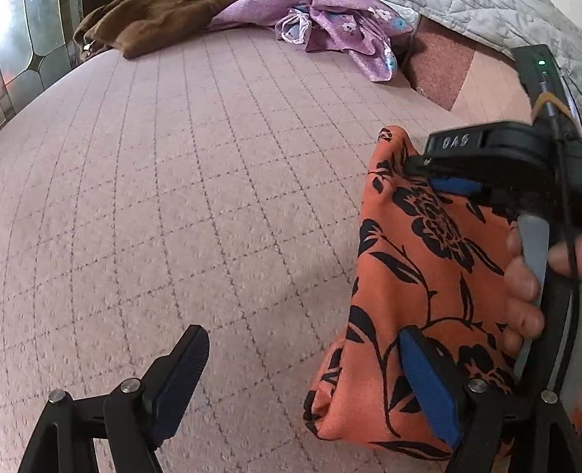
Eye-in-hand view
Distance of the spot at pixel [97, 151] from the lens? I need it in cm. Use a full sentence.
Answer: The estimated depth of the spot at pixel [97, 151] from the camera is 19.9 centimetres.
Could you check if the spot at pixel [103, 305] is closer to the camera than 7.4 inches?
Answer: yes
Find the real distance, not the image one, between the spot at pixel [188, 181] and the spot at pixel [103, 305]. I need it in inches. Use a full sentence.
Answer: The 3D distance between the spot at pixel [188, 181] and the spot at pixel [103, 305] comes to 4.2 inches.
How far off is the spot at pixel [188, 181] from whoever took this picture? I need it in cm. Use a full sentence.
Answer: The spot at pixel [188, 181] appears at a camera distance of 19.4 centimetres.
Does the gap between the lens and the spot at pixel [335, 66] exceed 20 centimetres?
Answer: yes
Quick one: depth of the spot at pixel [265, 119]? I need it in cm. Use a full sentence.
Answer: The distance between the lens and the spot at pixel [265, 119] is 25.2 centimetres.
